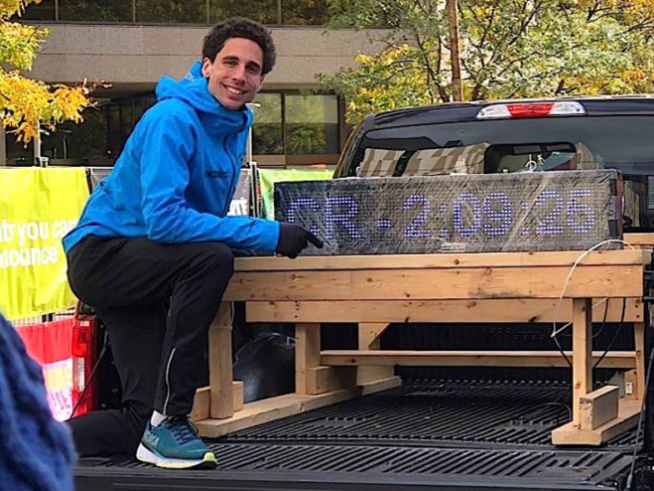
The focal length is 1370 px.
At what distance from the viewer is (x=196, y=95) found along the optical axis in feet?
13.9

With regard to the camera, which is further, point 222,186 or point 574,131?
point 574,131

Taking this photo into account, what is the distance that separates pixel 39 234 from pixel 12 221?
16.8 inches

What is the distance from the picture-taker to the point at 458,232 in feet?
14.1

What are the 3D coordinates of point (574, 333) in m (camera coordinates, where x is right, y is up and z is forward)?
(0.73, -0.26, 4.02)

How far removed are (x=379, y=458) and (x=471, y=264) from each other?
2.07 feet

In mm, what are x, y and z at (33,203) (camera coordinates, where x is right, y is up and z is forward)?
(-2224, 320, 10508)

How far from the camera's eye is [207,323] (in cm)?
403

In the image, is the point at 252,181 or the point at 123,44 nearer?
the point at 252,181

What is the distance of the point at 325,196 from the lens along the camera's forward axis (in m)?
4.49

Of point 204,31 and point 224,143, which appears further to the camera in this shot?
point 204,31

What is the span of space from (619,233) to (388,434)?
962mm

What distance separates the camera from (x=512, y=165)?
555 cm

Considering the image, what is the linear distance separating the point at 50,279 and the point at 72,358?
595cm

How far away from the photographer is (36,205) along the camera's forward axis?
10538 mm

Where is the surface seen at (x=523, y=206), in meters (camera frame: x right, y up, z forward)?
(0.61, 0.12, 4.21)

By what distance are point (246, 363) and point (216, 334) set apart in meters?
0.48

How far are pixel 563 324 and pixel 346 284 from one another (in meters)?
1.09

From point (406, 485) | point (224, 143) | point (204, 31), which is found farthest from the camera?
point (204, 31)

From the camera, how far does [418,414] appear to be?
15.5ft

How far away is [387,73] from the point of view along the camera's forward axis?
22.4 metres

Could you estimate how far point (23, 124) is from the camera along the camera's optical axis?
21164 millimetres

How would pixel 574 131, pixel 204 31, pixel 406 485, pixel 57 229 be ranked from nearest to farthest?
pixel 406 485
pixel 574 131
pixel 57 229
pixel 204 31
